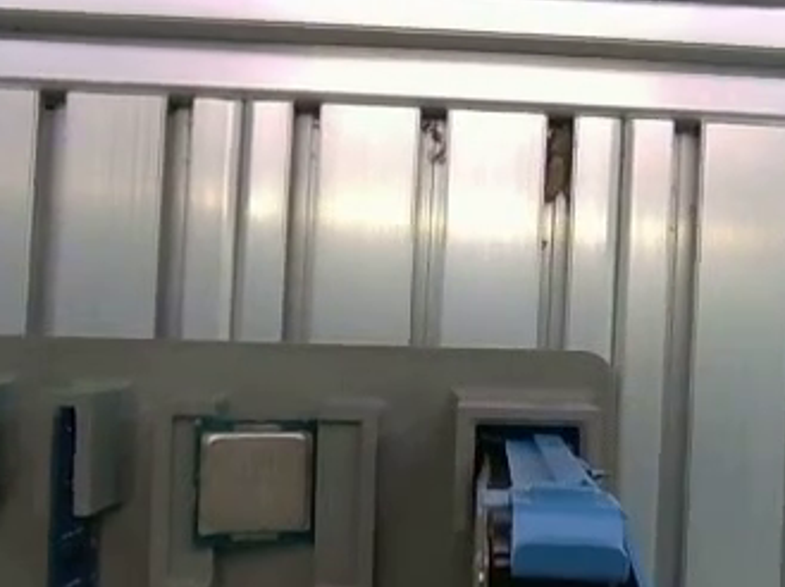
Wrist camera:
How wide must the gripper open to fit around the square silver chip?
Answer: 3.2 cm
